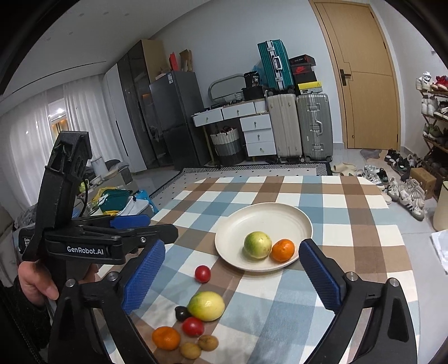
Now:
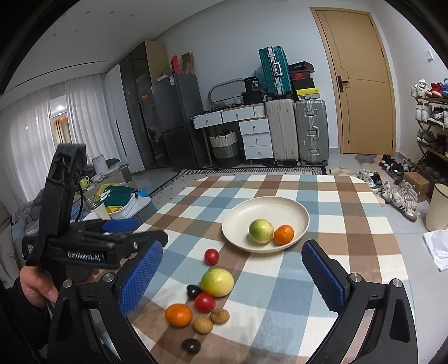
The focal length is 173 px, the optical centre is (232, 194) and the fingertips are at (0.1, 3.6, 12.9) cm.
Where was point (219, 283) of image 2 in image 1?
[207, 308]
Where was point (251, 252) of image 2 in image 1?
[245, 270]
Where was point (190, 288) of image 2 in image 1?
[179, 310]
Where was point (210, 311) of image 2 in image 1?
[198, 337]
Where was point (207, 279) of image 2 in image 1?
[194, 304]
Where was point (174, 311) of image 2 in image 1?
[161, 335]
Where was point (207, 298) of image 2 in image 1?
[195, 323]
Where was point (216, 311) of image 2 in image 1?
[204, 338]
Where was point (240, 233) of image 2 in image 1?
[235, 248]
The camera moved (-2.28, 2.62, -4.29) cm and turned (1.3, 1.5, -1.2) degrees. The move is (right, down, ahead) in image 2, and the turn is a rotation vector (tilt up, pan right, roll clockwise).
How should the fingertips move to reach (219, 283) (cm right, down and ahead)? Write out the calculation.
In image 1: (207, 308)
Lens distortion: too large to triangulate
Depth ≈ 23.2 cm
Right of the camera ≈ -1.9 cm
Down from the camera ≈ 13.2 cm
Offset = (right, down, depth) − fingertips = (-1.9, 13.2, 23.2) − (0.1, 3.6, 12.9) = (-2.0, 9.6, 10.3) cm
Would closing now pinch that exact spot? no
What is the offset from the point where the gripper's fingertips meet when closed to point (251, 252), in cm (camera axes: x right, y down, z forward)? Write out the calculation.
In image 1: (245, 270)
Lens distortion: too large to triangulate
Depth ≈ 31.1 cm
Right of the camera ≈ 3.6 cm
Down from the camera ≈ 11.0 cm
Offset = (right, down, depth) − fingertips = (3.6, 11.0, 31.1) − (0.1, 3.6, 12.9) = (3.5, 7.4, 18.2) cm
Would closing now pinch that exact spot? no
